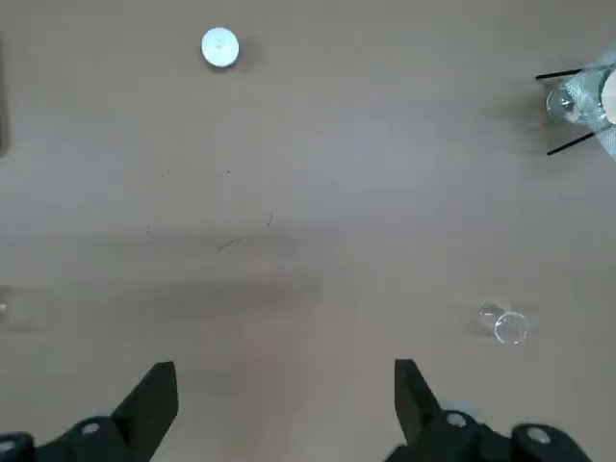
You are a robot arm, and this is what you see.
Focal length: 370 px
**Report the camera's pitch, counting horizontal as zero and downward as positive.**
84 deg

